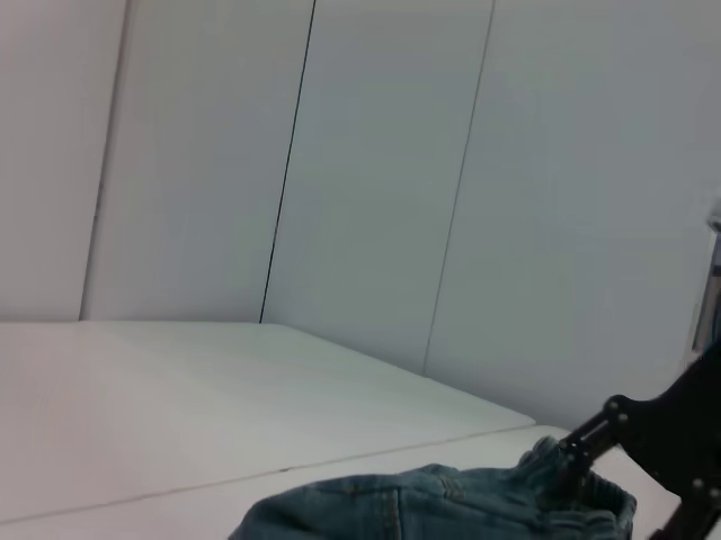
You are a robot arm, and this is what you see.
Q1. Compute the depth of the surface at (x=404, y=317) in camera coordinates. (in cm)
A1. 122.4 cm or so.

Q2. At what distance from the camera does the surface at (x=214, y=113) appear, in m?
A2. Around 1.206 m.

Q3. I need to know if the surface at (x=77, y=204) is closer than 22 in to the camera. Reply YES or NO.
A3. NO.

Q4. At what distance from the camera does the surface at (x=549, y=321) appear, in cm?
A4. Maybe 105.5 cm.

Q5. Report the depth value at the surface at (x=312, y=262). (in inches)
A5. About 53.2 in.

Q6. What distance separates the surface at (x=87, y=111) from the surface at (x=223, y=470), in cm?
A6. I get 66.0 cm.

